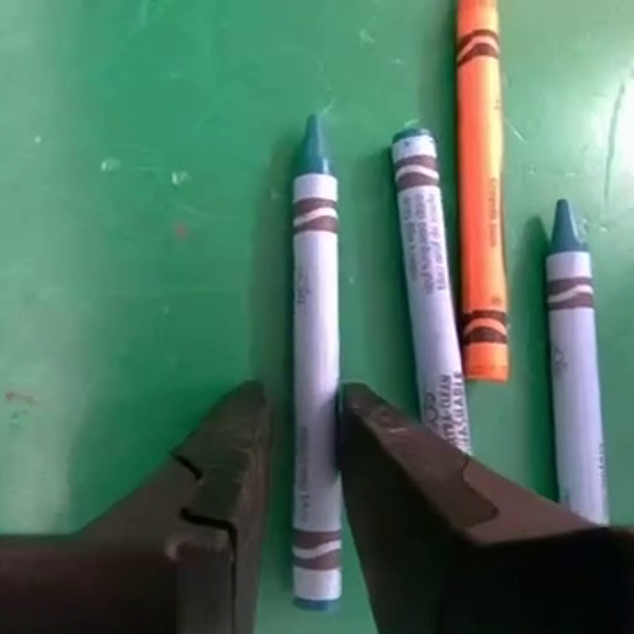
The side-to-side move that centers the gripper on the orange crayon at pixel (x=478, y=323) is 3.1 centimetres to the right.
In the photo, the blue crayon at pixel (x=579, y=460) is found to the right of the gripper.
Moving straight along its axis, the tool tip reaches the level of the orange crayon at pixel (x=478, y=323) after 0.7 centimetres.
